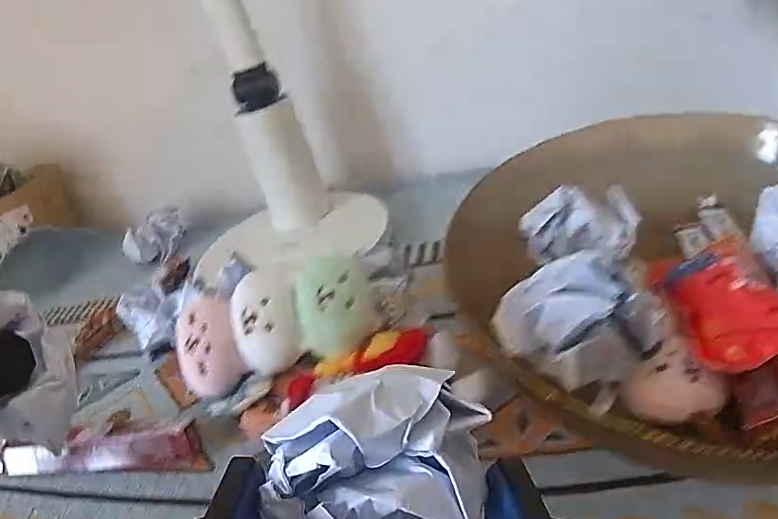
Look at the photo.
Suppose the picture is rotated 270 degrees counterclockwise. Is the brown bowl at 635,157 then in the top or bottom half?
Bottom
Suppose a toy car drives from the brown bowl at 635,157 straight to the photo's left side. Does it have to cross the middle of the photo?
Yes
